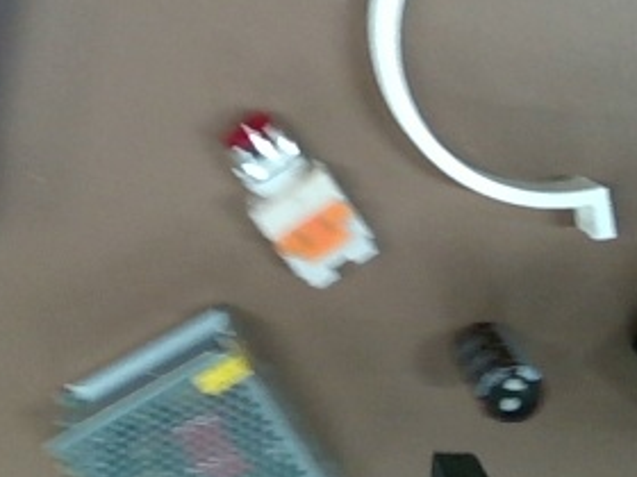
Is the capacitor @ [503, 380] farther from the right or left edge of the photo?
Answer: left
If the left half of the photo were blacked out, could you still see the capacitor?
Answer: yes
